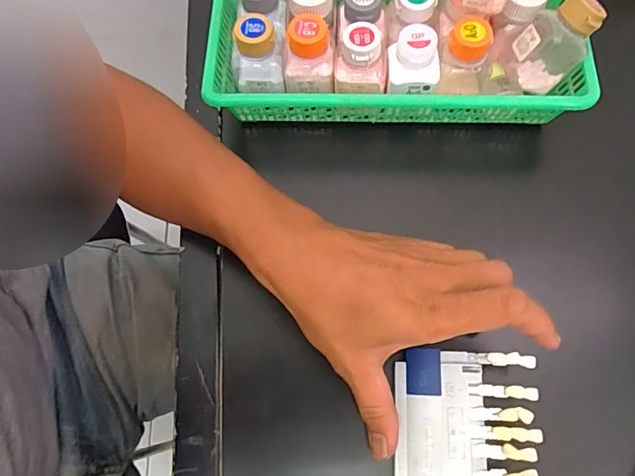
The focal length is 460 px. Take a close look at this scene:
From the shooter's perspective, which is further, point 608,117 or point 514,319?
point 608,117

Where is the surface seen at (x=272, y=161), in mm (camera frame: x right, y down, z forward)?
(-44, -75, 455)

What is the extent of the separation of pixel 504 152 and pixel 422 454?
0.889 ft

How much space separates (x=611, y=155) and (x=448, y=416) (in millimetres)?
496

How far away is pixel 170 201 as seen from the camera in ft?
1.108

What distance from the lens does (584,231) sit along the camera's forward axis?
0.674m

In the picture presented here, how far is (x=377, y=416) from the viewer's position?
0.291m

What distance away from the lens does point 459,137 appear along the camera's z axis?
1.360 ft

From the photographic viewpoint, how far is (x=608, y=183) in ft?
2.078

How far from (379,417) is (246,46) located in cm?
28.6

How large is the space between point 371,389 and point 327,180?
24.1cm

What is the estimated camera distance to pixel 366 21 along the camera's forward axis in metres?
0.356

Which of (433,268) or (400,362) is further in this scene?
(400,362)

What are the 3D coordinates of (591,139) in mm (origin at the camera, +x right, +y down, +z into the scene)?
(374, -134, 620)

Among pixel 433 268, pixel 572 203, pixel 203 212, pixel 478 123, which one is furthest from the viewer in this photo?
pixel 572 203

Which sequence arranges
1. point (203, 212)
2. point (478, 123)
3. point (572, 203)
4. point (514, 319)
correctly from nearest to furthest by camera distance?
point (514, 319) < point (203, 212) < point (478, 123) < point (572, 203)

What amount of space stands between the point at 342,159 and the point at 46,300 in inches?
12.48

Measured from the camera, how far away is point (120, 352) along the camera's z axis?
18.35 inches

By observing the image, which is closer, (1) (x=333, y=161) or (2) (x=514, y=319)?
(2) (x=514, y=319)

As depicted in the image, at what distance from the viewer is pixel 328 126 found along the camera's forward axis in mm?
413

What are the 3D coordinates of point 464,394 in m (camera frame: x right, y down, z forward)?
(0.101, 0.107, 0.313)

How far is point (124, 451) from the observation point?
0.470 m

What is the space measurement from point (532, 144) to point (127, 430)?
0.482 metres
